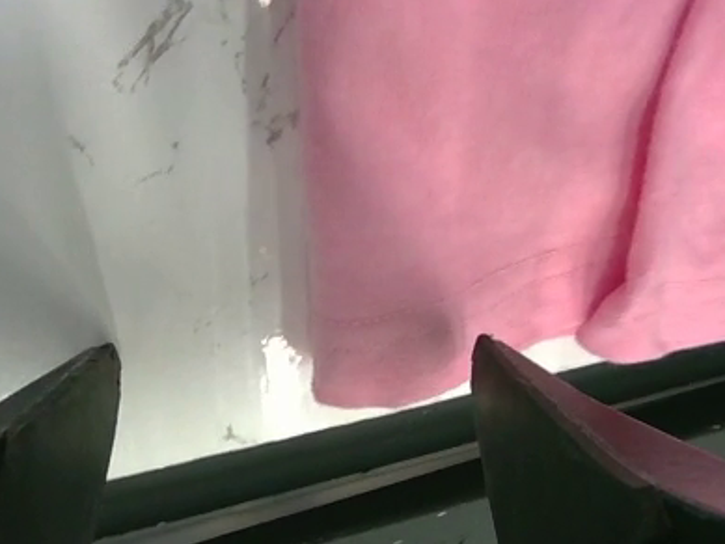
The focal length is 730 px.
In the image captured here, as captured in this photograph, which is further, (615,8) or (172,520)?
(172,520)

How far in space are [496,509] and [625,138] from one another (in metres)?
0.08

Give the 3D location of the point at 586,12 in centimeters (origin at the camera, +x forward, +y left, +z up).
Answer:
(14.4, -4.3, 5.0)

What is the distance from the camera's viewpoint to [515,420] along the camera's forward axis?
0.12 m

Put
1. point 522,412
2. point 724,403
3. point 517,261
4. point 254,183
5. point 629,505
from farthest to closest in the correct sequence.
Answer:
point 724,403
point 517,261
point 254,183
point 522,412
point 629,505

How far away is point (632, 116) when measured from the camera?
16.0 centimetres

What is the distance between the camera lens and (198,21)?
12.3cm

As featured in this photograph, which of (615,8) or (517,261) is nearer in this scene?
(615,8)

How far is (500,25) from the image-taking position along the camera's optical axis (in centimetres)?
13.8

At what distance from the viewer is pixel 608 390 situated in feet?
0.72

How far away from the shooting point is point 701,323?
0.19m

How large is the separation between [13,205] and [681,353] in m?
0.19

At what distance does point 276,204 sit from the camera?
14.6cm

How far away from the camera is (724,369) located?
0.24 metres

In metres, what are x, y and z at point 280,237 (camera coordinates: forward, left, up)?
(0.150, 0.017, 0.007)

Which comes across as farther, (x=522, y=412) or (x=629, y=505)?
(x=522, y=412)

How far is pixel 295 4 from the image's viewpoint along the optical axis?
0.420 feet

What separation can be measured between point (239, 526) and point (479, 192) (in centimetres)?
10.4

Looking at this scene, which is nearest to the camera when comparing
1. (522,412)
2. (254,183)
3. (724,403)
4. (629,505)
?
(629,505)

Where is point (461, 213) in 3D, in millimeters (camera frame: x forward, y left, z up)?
(154, -20, 12)

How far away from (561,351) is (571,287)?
30 mm

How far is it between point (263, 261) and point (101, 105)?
46 millimetres
